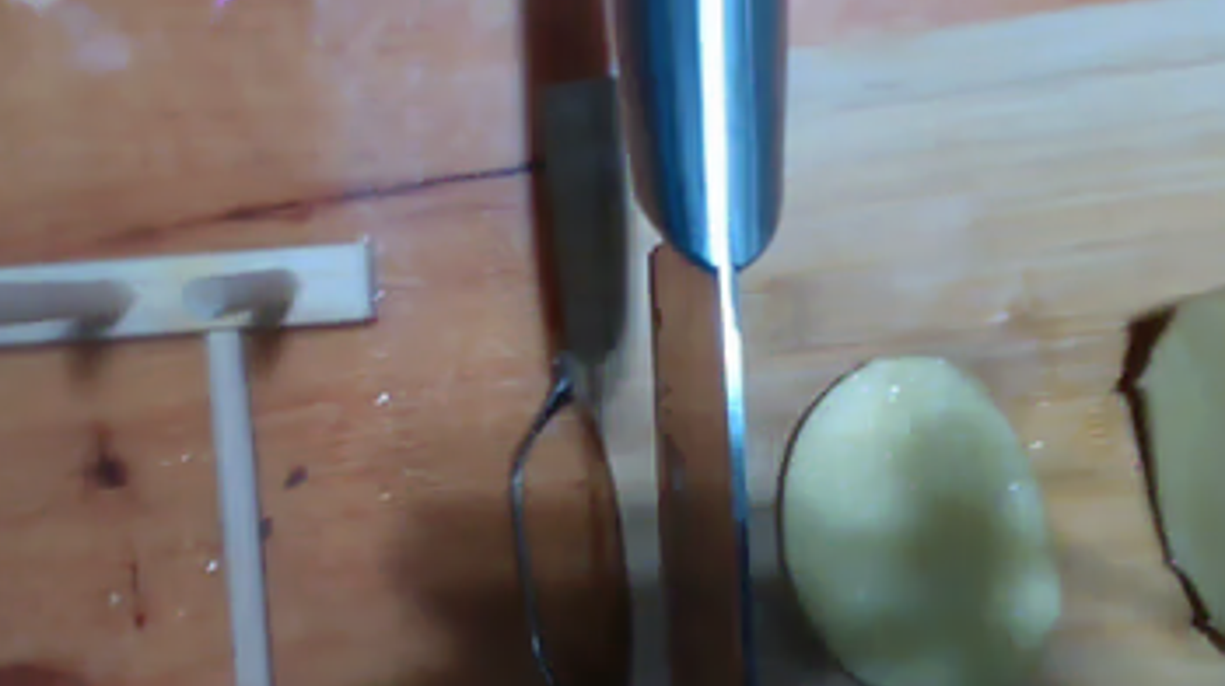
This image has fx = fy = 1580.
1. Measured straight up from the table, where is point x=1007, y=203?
17 mm
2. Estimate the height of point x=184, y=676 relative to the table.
0 mm
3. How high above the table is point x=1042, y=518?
17 mm
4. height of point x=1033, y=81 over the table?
16 mm
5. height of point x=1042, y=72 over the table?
16 mm
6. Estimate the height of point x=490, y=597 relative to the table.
0 mm
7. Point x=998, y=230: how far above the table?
17 mm
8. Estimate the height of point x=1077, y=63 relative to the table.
16 mm
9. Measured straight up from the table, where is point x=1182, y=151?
16 mm
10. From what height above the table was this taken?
409 mm
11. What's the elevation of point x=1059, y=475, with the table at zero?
17 mm
